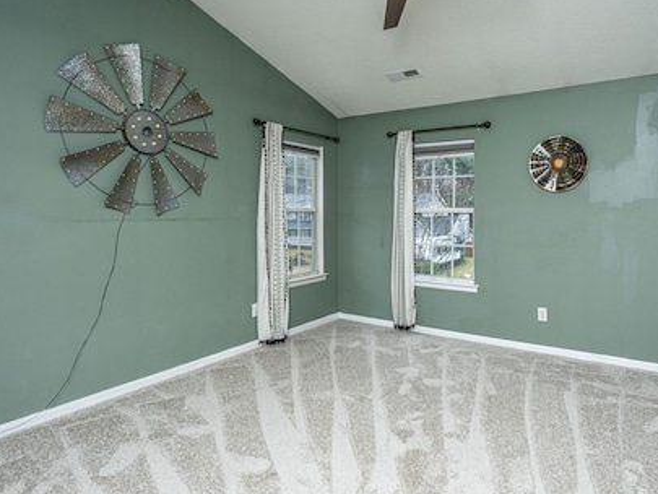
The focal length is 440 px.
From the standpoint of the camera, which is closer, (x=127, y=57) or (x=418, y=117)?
(x=127, y=57)

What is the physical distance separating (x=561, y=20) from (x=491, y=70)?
0.78 metres

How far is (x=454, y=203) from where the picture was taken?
445 cm

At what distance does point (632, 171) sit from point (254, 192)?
327cm

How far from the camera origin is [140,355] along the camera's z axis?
349 cm

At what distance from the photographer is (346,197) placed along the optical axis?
16.9ft

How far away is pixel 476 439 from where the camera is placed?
2.48m

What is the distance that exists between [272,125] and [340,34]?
1.04 meters

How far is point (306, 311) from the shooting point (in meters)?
4.86

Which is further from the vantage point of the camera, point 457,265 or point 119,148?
point 457,265

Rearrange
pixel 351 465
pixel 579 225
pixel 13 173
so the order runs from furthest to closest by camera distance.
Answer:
pixel 579 225 > pixel 13 173 > pixel 351 465

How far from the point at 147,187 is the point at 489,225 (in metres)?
2.98

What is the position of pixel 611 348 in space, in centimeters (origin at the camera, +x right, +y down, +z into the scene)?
(239, 86, 351)

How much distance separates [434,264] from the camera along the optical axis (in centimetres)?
467

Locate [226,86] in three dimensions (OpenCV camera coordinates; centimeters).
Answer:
(-86, -139, 393)

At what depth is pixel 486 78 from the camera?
149 inches

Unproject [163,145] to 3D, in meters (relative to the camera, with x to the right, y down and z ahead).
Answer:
(-1.21, -0.77, 3.49)

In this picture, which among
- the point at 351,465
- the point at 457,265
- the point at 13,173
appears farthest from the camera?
the point at 457,265

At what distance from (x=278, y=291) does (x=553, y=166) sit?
2780 millimetres

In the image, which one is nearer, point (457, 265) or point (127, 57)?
point (127, 57)

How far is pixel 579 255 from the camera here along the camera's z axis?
3651 mm

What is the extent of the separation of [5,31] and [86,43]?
436mm

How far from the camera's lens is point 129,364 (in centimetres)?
343
